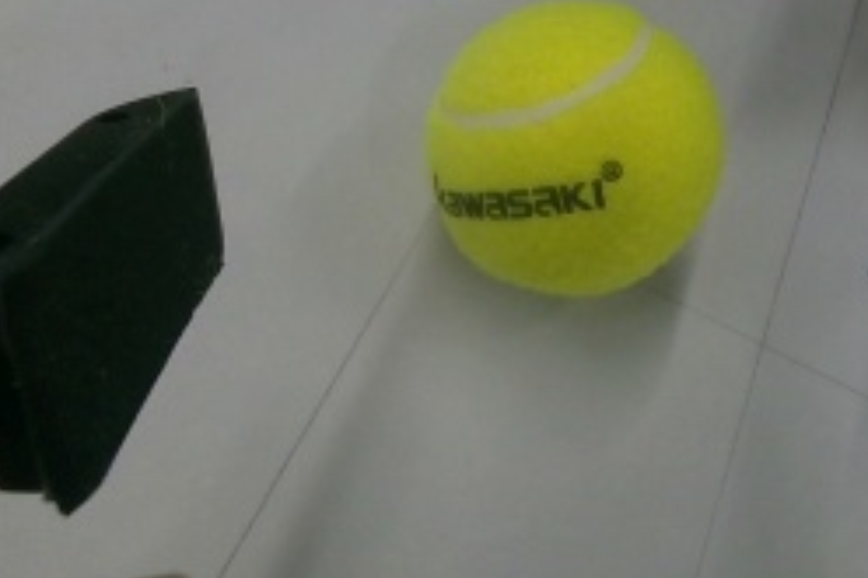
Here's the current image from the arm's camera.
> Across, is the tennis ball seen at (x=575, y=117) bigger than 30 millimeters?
yes
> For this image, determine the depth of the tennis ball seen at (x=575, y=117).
Roughly 15 centimeters.
